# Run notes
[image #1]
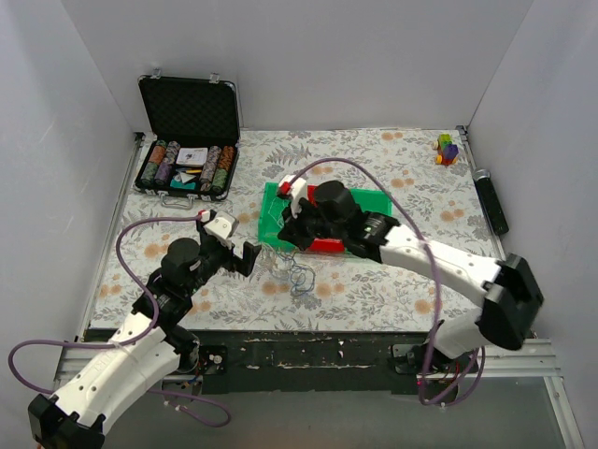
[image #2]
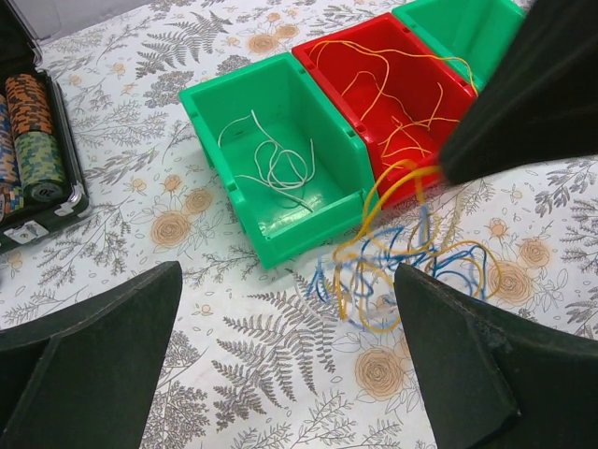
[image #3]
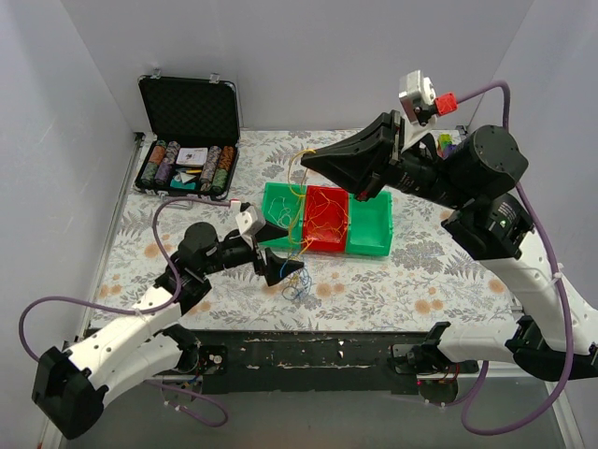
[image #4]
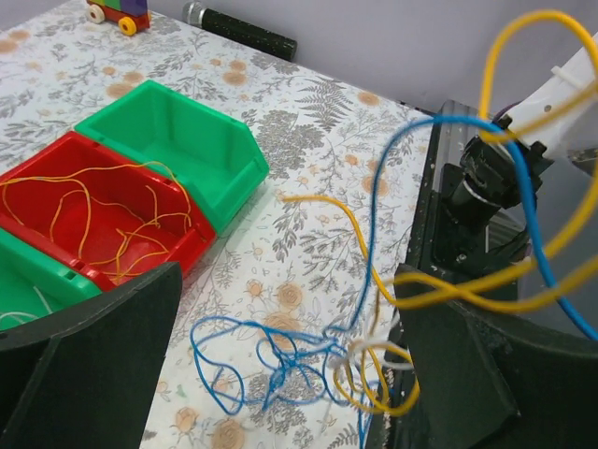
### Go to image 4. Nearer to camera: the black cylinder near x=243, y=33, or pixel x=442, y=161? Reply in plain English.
Pixel x=442, y=161 is closer.

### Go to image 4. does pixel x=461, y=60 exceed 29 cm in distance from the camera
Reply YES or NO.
YES

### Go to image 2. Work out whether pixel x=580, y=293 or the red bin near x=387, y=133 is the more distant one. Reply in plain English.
I'd go with the red bin near x=387, y=133.

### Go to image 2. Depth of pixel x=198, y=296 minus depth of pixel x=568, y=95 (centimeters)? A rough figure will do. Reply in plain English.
Roughly 22 cm farther from the camera.

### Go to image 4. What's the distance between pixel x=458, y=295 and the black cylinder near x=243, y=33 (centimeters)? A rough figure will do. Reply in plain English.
It comes to 72 cm.

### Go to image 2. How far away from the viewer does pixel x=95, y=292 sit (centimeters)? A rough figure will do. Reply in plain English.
The depth is 34 cm.

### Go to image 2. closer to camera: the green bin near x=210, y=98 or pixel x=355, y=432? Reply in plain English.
Pixel x=355, y=432 is in front.

